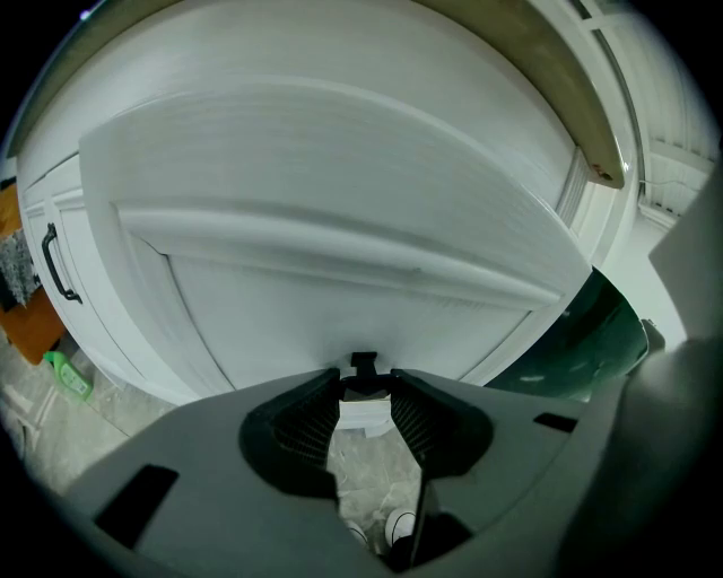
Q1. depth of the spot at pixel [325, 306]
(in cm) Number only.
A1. 8.4

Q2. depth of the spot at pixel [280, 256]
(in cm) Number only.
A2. 6.3

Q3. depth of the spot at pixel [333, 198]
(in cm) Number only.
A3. 5.2

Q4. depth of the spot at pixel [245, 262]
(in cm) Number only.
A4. 6.3

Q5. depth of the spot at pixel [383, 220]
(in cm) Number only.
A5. 5.9

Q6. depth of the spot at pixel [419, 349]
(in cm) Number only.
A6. 11.1

